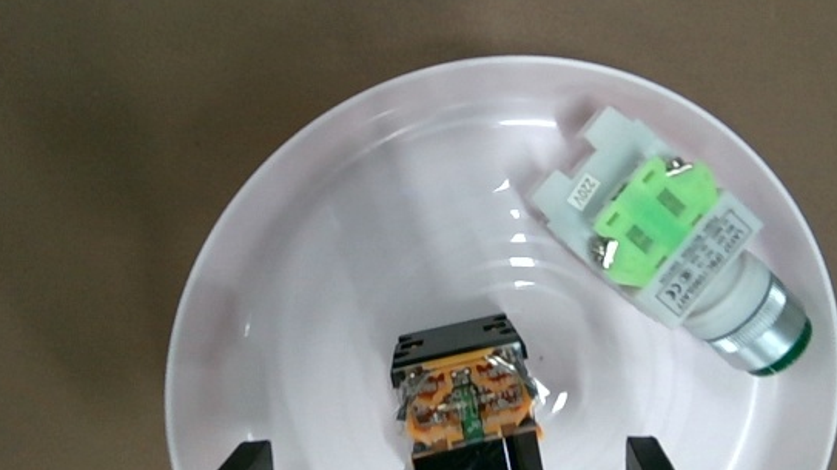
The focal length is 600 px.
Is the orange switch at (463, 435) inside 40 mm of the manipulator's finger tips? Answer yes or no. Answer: yes
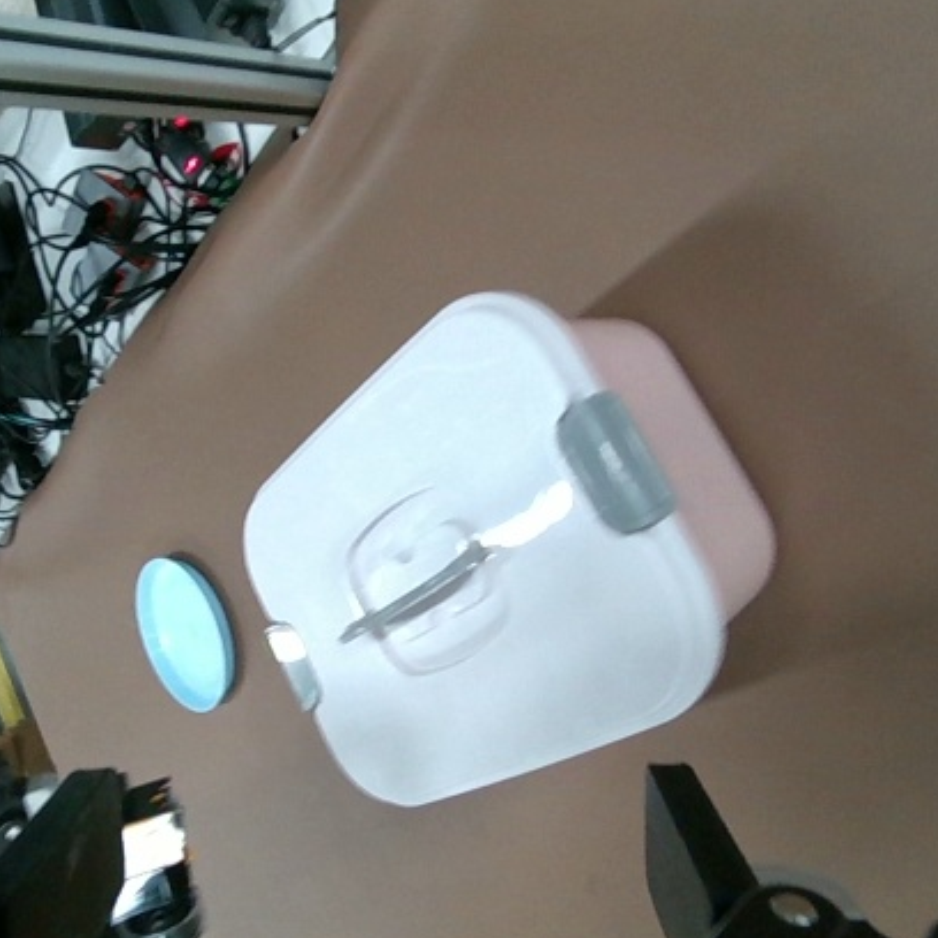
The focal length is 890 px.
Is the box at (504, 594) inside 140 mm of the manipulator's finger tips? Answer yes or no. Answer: no
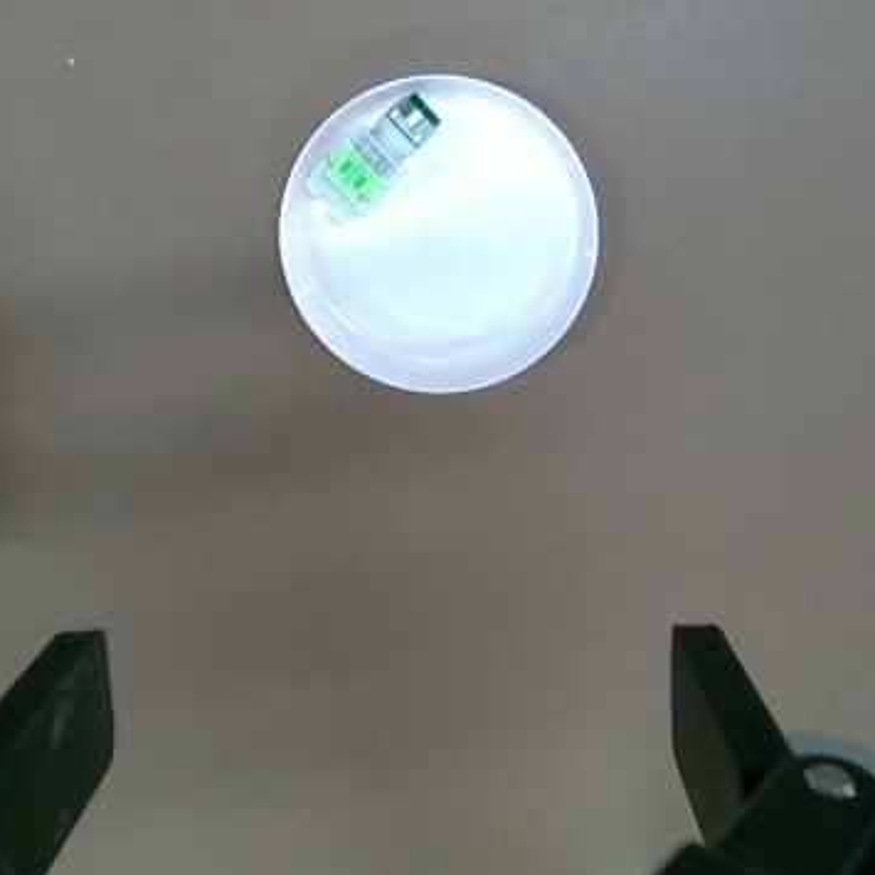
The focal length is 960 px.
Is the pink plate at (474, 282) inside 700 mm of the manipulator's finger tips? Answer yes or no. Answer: yes
